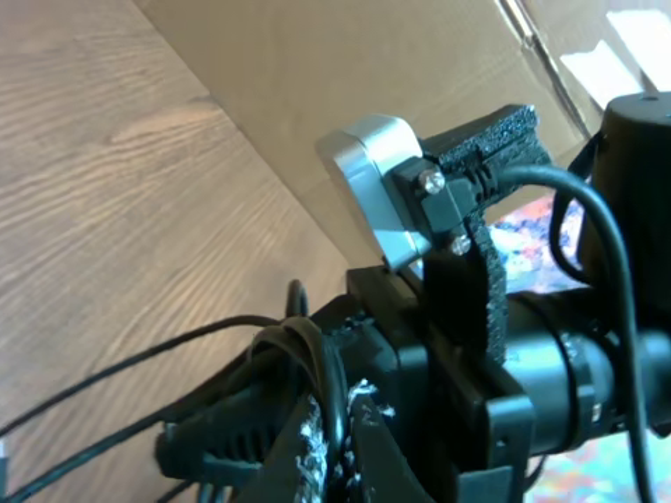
Distance between point [266, 125] and point [552, 431] please
Measure in metres.
Straight line: 0.686 m.
Distance between point [62, 248] and point [435, 140] please
Measure in metres.
Straight line: 0.413 m.
Distance between point [484, 194] and point [582, 245] please
Measure in metres.
Straight line: 0.067 m.
closest to cam between point [435, 140] and point [582, 245]?
Point [435, 140] is closer.
is point [552, 431] more distant from the lens than point [484, 194]
(Y/N)
Y
Please report the distance between the lens and point [266, 125]. Measure in metres.
Maybe 0.752 m.
